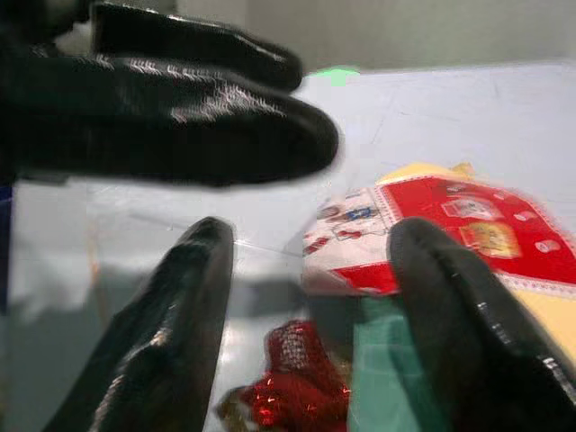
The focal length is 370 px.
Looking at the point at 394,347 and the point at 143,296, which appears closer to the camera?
the point at 143,296

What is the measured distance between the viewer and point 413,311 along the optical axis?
0.284 ft

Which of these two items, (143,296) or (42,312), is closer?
(143,296)

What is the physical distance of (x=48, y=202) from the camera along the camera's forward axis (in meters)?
0.187

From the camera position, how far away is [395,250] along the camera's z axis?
0.335 feet

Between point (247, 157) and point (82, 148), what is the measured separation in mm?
31

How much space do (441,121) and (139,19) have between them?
0.293 metres

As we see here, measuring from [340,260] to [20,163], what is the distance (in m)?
0.101

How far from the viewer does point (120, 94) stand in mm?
66

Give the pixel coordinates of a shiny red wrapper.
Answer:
(288, 378)

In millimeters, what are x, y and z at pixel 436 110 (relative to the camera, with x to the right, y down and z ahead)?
(147, -100, 361)

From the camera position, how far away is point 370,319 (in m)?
0.105

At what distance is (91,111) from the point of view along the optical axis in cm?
6.4

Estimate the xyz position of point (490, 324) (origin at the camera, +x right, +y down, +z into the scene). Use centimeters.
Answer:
(3.4, 1.9, 6.0)

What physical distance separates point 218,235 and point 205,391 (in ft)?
0.112

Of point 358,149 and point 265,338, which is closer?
point 265,338

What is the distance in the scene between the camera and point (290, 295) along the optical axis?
159mm

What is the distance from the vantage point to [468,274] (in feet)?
0.227
